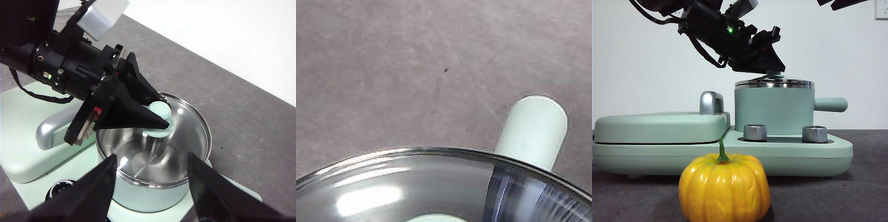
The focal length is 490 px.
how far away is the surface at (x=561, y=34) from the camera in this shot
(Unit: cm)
54.2
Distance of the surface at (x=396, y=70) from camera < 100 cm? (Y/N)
Y
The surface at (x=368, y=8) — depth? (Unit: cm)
57.8
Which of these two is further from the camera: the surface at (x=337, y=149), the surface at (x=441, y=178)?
surface at (x=337, y=149)
